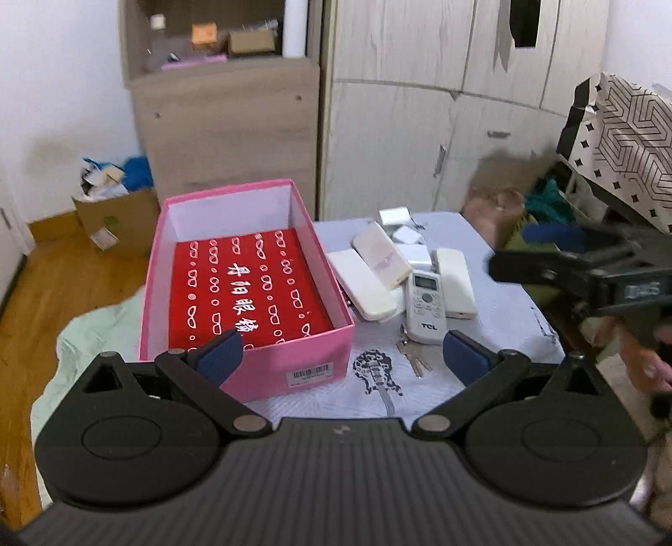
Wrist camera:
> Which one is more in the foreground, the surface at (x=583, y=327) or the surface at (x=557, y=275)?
surface at (x=557, y=275)
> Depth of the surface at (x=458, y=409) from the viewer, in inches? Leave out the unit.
2.6
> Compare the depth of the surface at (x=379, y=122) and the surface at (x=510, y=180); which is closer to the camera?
surface at (x=379, y=122)
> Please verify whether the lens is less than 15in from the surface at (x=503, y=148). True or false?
false
